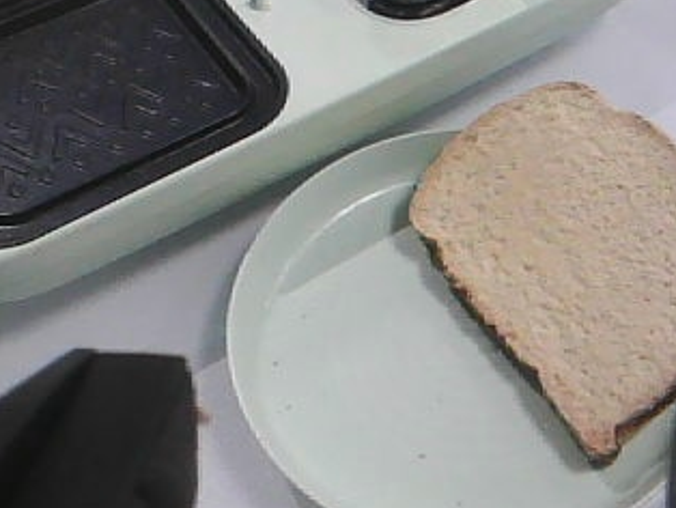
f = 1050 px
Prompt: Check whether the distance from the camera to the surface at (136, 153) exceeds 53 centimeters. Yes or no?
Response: no

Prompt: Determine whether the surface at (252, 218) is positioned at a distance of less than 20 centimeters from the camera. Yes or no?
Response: no

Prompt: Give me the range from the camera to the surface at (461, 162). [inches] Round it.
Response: I'd estimate 17 inches.

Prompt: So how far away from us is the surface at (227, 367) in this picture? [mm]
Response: I'd estimate 413 millimeters.

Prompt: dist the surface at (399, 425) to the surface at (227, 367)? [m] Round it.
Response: approx 0.07 meters

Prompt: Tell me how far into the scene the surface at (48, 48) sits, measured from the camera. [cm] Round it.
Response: It's 44 centimeters away.

